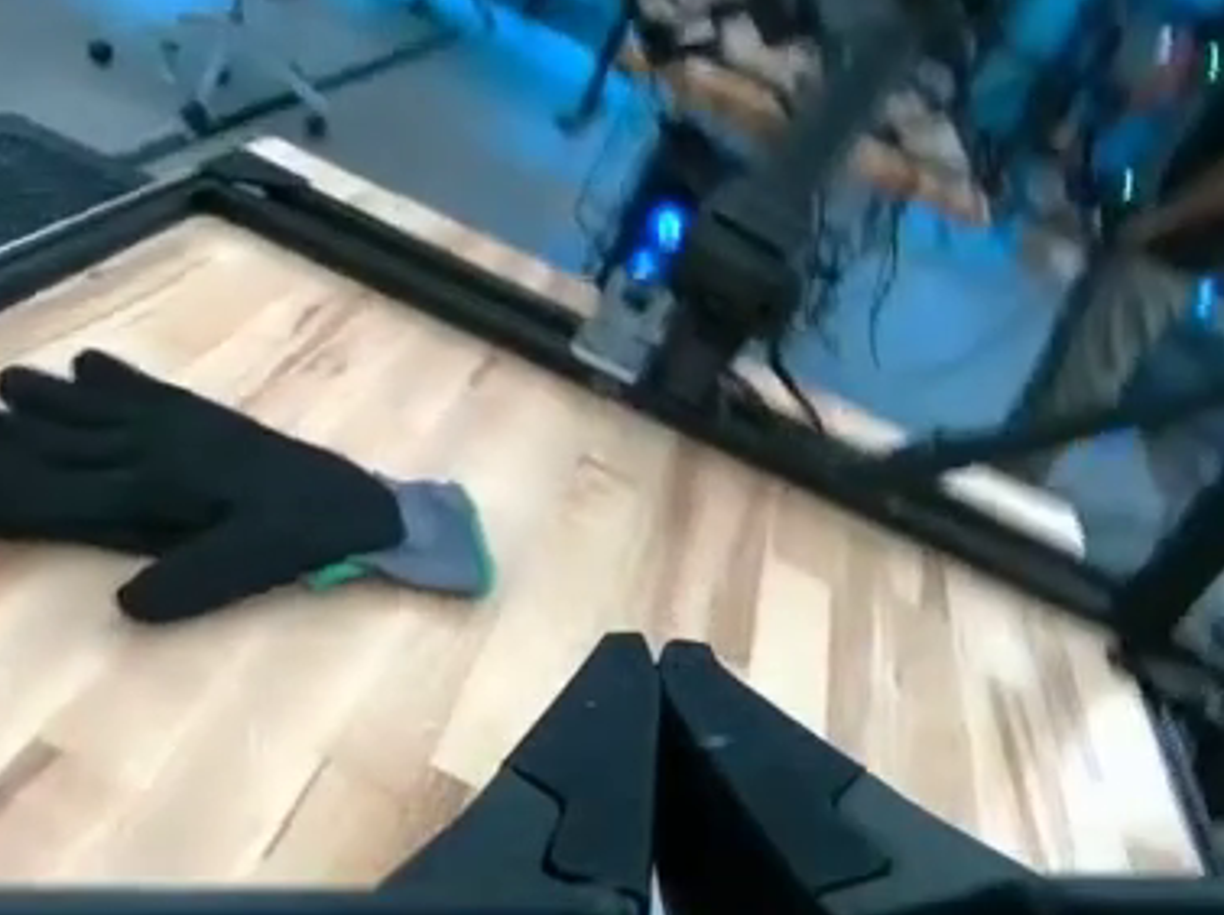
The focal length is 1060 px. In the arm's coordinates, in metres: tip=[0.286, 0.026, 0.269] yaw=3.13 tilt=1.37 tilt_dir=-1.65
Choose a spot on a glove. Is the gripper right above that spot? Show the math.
Glove: pixel (134, 481)
Spot straight below the gripper: below the image
Offset right in the image ≈ -0.142 m
Offset up in the image ≈ 0.325 m
Image right, in the arm's axes = (cos(yaw), sin(yaw)) = (cos(3.13), sin(3.13)) = (-1.000, 0.012)
Image up, in the arm's axes = (-sin(yaw), cos(yaw)) = (-0.012, -1.000)
Move = offset right × image right + offset up × image up = -0.142 × (-1.000, 0.012) + 0.325 × (-0.012, -1.000) = (0.138, -0.327) m
New position = tip + move = (0.286, 0.026) + (0.138, -0.327) = (0.424, -0.301) m
Distance to move = √(0.138² + (-0.327)²) = 0.355 m
Lined up (within 0.02 m)? 0.355 ≥ 0.02, so no
